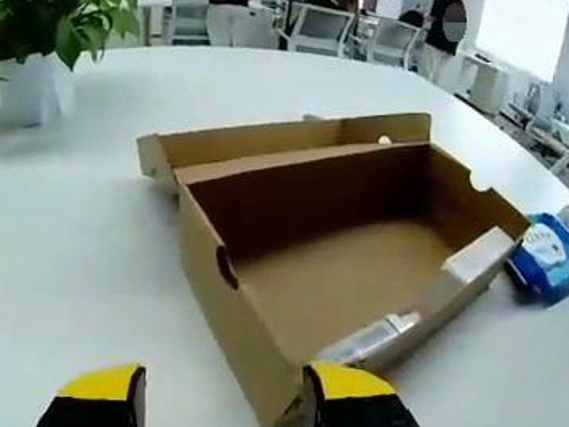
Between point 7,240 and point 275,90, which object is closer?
point 7,240

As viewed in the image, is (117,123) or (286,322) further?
(117,123)

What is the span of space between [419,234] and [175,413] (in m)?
0.311

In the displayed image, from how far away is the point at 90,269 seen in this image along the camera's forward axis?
0.253 meters

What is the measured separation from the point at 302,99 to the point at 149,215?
1.456 feet

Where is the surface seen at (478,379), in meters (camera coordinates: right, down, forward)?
(0.176, 0.140, 0.234)

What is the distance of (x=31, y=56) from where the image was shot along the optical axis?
34.6 cm

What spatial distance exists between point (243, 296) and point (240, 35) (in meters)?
2.969

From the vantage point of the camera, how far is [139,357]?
20.5 cm

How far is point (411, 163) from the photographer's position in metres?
0.361

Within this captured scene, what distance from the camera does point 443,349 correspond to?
0.256 m

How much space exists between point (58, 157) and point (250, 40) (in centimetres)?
278.2

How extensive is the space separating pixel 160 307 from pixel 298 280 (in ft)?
0.384

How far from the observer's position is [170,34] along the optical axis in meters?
2.669

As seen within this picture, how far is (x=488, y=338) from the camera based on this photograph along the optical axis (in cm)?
27.1

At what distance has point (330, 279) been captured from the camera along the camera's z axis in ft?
0.970

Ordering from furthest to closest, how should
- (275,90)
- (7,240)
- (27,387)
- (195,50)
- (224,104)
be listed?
(195,50), (275,90), (224,104), (7,240), (27,387)

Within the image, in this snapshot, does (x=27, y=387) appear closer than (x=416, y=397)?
Yes

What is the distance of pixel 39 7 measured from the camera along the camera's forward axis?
0.976 feet

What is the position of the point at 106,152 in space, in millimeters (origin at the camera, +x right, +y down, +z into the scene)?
(-233, -83, 398)

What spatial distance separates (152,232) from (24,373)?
0.177 metres

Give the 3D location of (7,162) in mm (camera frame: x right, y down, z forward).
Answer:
(-380, -76, 349)

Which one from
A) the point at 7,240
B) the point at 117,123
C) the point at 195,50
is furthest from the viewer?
the point at 195,50
